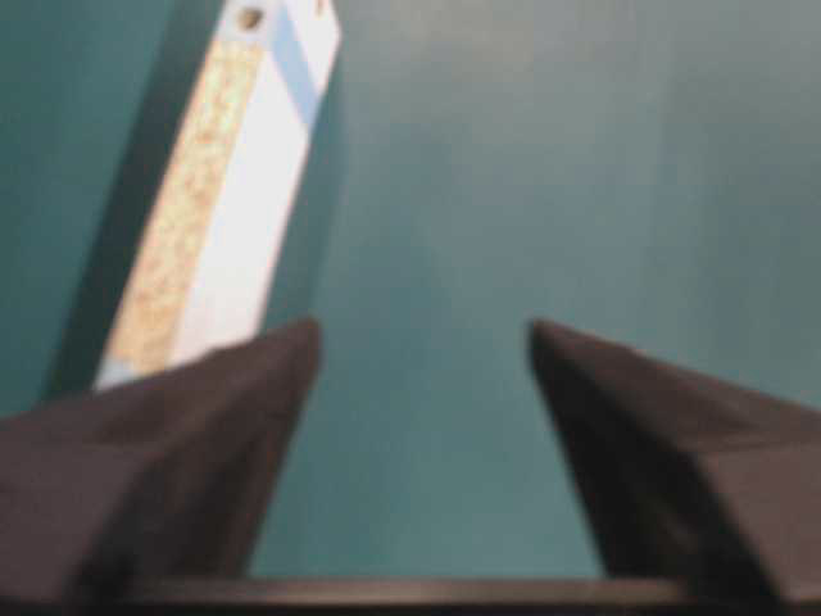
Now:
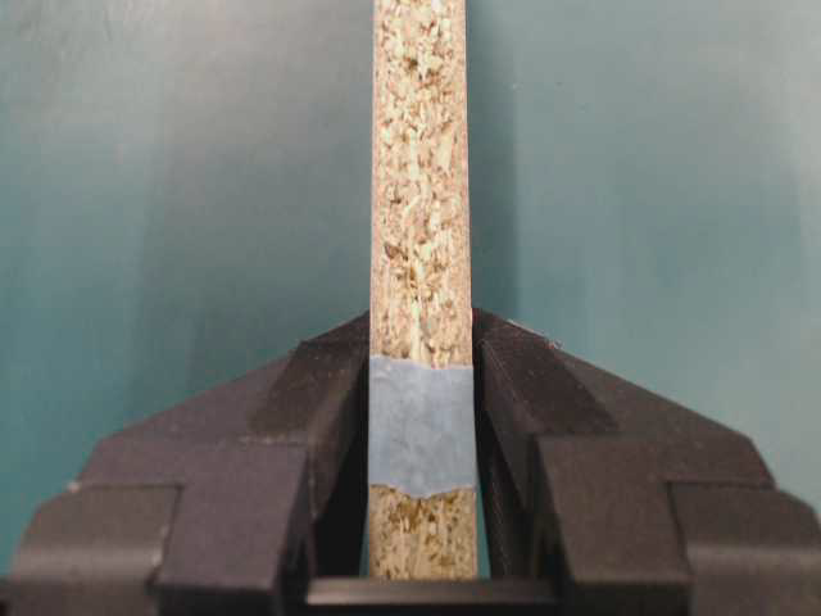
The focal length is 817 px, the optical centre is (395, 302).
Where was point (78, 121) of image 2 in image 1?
[655, 65]
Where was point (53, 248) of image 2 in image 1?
[638, 150]
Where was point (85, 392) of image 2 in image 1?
[662, 249]
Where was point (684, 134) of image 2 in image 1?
out of view
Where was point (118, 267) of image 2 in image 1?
[685, 168]
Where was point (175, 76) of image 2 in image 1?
[725, 40]
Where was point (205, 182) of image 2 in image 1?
[748, 116]
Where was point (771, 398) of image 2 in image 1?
out of view
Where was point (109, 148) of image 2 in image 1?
[678, 86]
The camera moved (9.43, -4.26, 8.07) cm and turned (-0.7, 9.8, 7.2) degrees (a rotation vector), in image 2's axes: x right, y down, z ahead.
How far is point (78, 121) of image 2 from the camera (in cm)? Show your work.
In image 1: (655, 65)
Lens distortion: small
With the camera's turn undone = (655, 65) rotated by (0.7, -9.8, -7.2) degrees = (478, 41)
Parallax in x = 478 - 78 = 400 px
Pixels from centre = 478 - 395 = 83 px
Depth = (focal length * move right - pixels from centre * move ahead) / parallax = (817 * 9.43 - 83 * 8.07) / 400 = (7704.31 - 669.81) / 400 = 7034.5 / 400 = 17.6 cm
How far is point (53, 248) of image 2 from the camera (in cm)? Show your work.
In image 1: (638, 150)
Lens distortion: small
With the camera's turn undone = (638, 150) rotated by (0.7, -9.8, -7.2) degrees = (472, 125)
Parallax in x = 472 - 53 = 419 px
Pixels from centre = 472 - 395 = 77 px
Depth = (focal length * move right - pixels from centre * move ahead) / parallax = (817 * 9.43 - 77 * 8.07) / 419 = (7704.31 - 621.39) / 419 = 7082.92 / 419 = 16.9 cm
